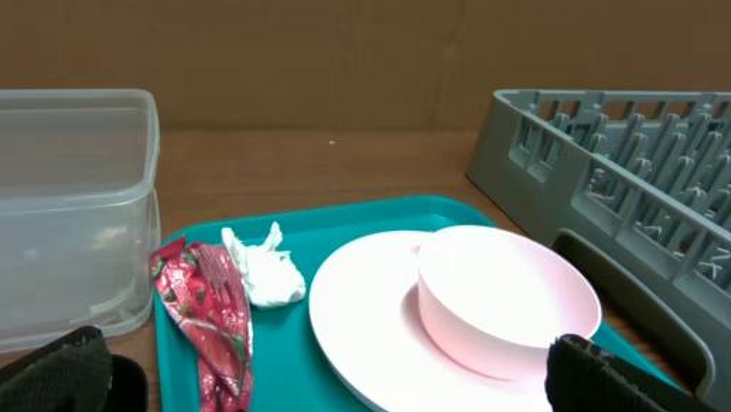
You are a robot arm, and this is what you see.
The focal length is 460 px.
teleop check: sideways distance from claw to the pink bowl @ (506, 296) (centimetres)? Right by 13.8cm.
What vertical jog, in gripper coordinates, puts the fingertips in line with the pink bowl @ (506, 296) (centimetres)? Down by 16.1cm.
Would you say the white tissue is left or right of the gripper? Left.
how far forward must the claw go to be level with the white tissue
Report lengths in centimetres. 19.3cm.
